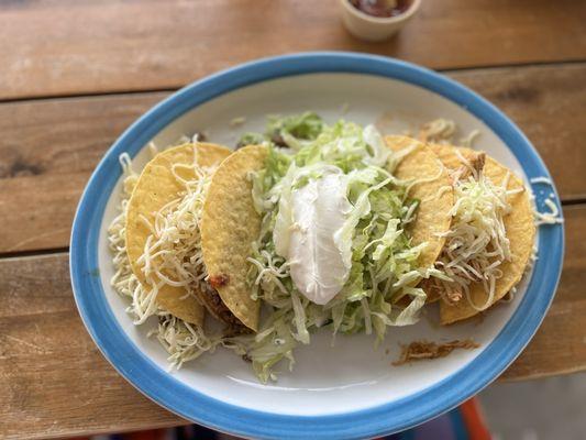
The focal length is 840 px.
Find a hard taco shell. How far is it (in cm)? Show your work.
Pixel: (152, 202)
Endpoints: (161, 306), (169, 150)
Span in the image = √((169 − 161)² + (306 − 150)²) = 156 px
Real span ≈ 10.0 cm
Depth = focal length × real span ÷ span in the image = 840 × 10.0 ÷ 156 = 53.8 cm
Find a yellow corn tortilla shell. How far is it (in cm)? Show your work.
Pixel: (232, 231)
Endpoints: (232, 312), (239, 150)
Span in the image = √((239 − 232)² + (312 − 150)²) = 162 px
Real span ≈ 10.3 cm
Depth = focal length × real span ÷ span in the image = 840 × 10.3 ÷ 162 = 53.4 cm
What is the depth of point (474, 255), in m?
0.537
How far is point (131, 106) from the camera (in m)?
0.637
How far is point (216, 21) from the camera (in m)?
0.690
